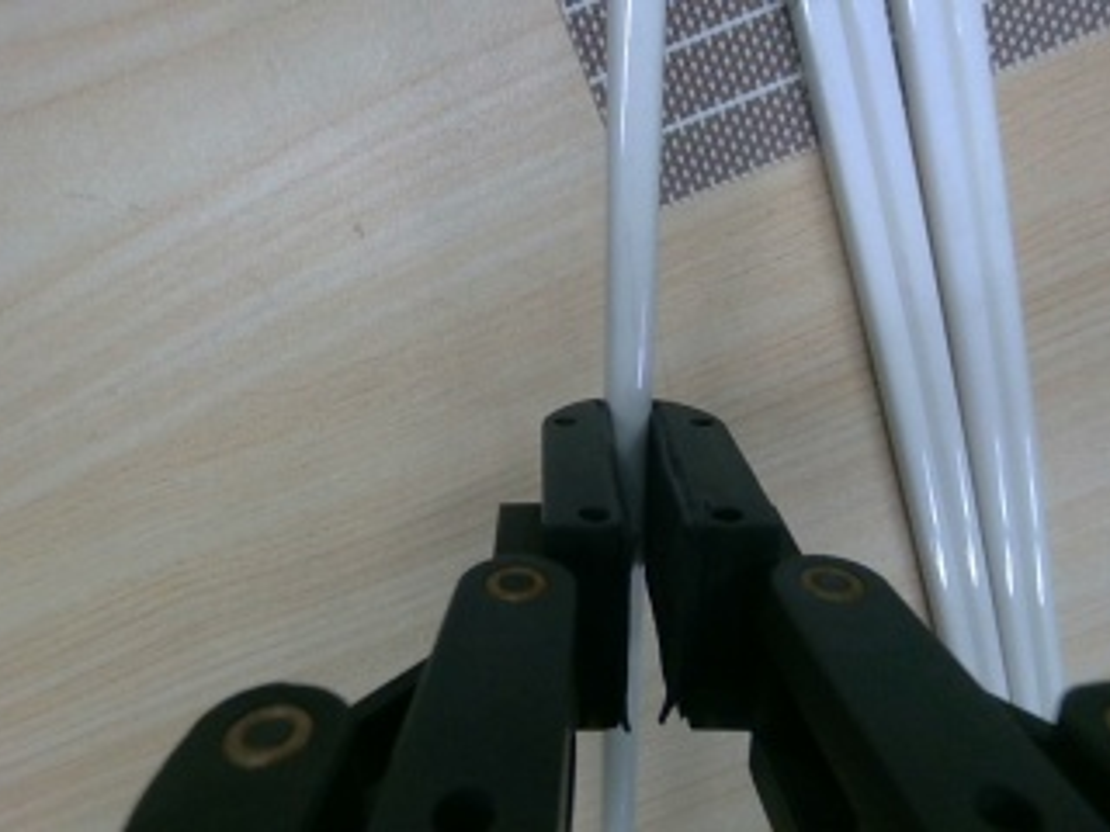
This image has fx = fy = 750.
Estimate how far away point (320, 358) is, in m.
0.141
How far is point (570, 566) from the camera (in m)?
0.078
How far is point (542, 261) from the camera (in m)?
0.139
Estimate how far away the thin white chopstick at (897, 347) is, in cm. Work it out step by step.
Real size ~ 1.4 cm
Endpoints: (871, 353), (946, 339)
Size in the image = sqrt((946 - 871)**2 + (353 - 339)**2) = 76 px
Depth = focal length * real size / size in the image = 750 * 1.4 / 76 = 13.8 cm
